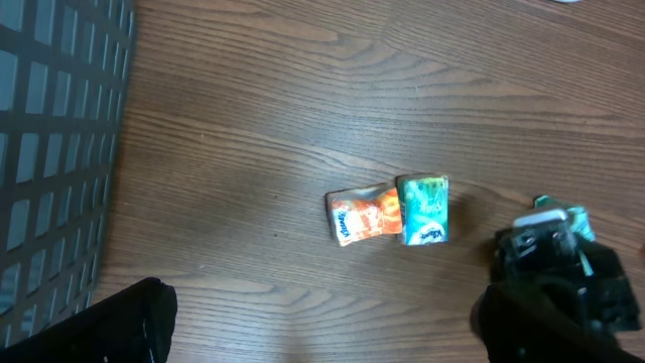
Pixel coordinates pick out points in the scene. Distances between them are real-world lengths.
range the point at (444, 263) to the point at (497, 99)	20.5 centimetres
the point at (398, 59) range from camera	35.8 centimetres
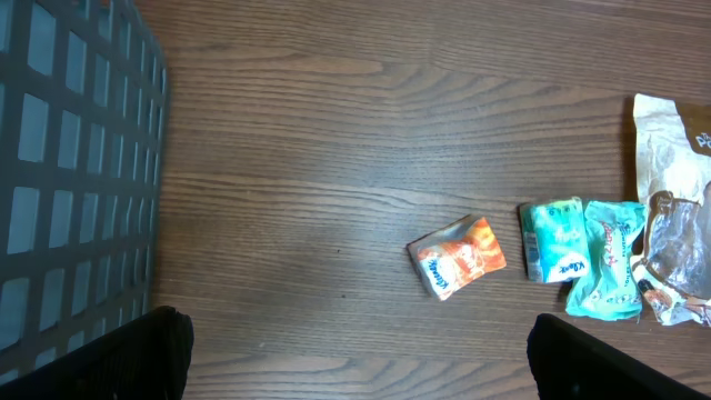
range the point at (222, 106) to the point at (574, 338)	33.0 centimetres
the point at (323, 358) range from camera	33.5 centimetres
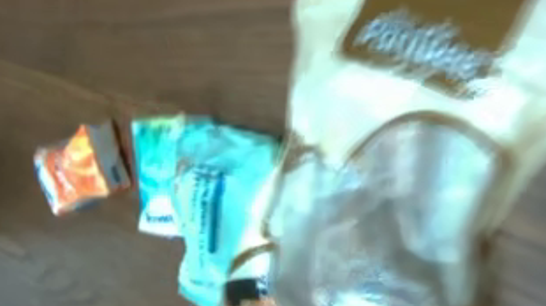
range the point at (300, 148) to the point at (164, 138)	9.9 centimetres
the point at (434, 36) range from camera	23.9 centimetres
